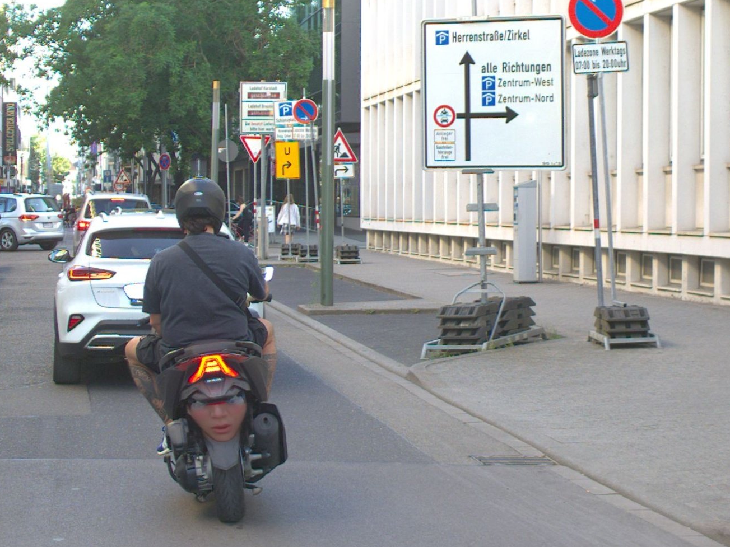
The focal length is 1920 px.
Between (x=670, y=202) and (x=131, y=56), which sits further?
(x=131, y=56)

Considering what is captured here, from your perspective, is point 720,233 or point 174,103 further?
point 174,103

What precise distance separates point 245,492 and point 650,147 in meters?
19.5

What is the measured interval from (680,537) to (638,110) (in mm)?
18612

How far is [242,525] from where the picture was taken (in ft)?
29.4

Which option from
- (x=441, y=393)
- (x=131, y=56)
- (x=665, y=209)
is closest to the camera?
(x=441, y=393)

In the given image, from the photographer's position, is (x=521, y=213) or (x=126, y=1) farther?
(x=126, y=1)

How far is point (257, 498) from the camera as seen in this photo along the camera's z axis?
30.0 feet

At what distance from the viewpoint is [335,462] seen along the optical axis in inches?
475

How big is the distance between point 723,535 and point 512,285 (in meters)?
21.4

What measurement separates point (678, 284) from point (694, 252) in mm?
1426

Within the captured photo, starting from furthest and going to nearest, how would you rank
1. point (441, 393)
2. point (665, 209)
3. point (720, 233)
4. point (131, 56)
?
point (131, 56)
point (665, 209)
point (720, 233)
point (441, 393)

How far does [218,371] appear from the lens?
9.09 metres

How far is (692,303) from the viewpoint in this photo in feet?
81.4

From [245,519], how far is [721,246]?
16.0 metres

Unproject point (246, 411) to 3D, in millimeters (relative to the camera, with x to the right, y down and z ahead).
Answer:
(-556, 642, 8986)

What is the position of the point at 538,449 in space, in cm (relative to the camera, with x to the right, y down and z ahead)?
(118, 118, 1300)

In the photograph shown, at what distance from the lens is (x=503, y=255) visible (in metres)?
38.0

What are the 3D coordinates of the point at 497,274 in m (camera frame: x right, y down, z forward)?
(2.38, 0.01, 34.58)

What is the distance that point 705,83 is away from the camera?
82.3 ft

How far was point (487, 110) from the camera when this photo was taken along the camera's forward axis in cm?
2028

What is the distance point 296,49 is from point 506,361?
1859 inches

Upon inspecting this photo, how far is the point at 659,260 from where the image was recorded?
2777cm
